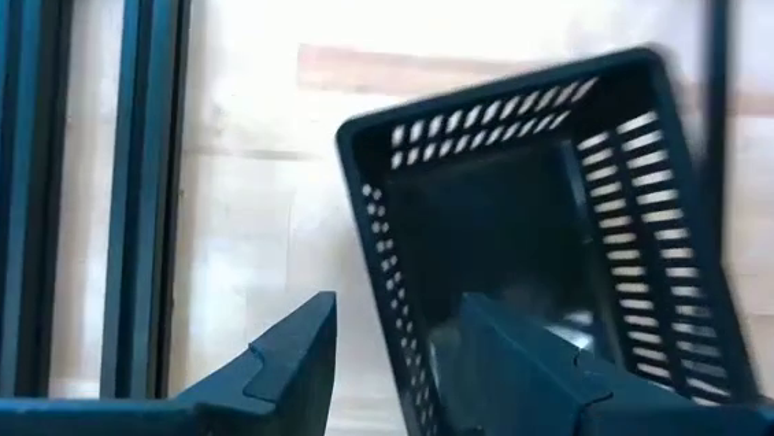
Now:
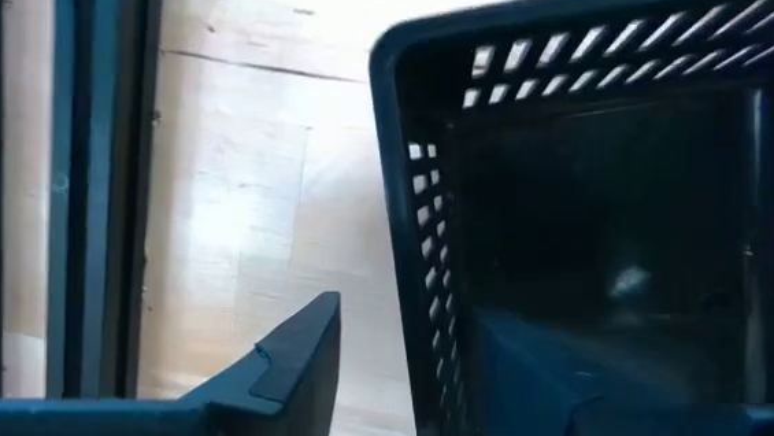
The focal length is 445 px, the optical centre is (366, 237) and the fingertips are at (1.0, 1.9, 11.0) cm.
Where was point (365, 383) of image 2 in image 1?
[348, 376]
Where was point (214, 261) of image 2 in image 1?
[228, 295]
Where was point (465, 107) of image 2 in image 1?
[394, 168]
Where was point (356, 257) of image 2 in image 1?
[334, 281]
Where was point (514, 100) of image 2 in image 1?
[422, 160]
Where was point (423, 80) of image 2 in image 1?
[368, 149]
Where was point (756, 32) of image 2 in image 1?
[559, 105]
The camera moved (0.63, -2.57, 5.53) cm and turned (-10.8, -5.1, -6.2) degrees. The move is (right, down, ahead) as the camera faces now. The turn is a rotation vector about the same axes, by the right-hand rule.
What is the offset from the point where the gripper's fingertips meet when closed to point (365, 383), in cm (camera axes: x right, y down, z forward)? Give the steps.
Match in image 1: (348, 376)
Lens distortion: small
Without the rotation = (348, 376) rotated by (10.8, 5.1, 6.2) degrees = (378, 288)
Shift in y = 288 - 383 = -95 px
Pixels from centre = 288 - 237 = 51 px
Depth = (focal length * move down - pixels from centre * move ahead) / shift = (445 * (-2.57) - 51 * 5.53) / (-95) = (-1143.65 - 282.03) / (-95) = -1425.68 / (-95) = 15.0 cm
Right of the camera = (x - centre x) * depth / focal length = (365 - 366) * 15.0 / 445 = 0.0 cm
Down from the camera = (y - centre y) * depth / focal length = (383 - 237) * 15.0 / 445 = 4.9 cm
Offset = (right, down, depth) - fingertips = (0.0, 4.9, 15.0) - (1.0, 1.9, 11.0) = (-1.0, 3.0, 4.0) cm
Would closing now pinch that exact spot? no
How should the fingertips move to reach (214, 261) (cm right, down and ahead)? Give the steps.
Match in image 1: (228, 295)
Lens distortion: small
Without the rotation = (228, 295) rotated by (10.8, 5.1, 6.2) degrees = (270, 198)
Shift in y = 198 - 261 = -63 px
Pixels from centre = 198 - 237 = -39 px
Depth = (focal length * move down - pixels from centre * move ahead) / shift = (445 * (-2.57) - (-39) * 5.53) / (-63) = (-1143.65 - (-215.67)) / (-63) = -927.98 / (-63) = 14.7 cm
Right of the camera = (x - centre x) * depth / focal length = (214 - 366) * 14.7 / 445 = -5.0 cm
Down from the camera = (y - centre y) * depth / focal length = (261 - 237) * 14.7 / 445 = 0.8 cm
Offset = (right, down, depth) - fingertips = (-5.0, 0.8, 14.7) - (1.0, 1.9, 11.0) = (-6.0, -1.1, 3.7) cm
Would closing now pinch that exact spot? no
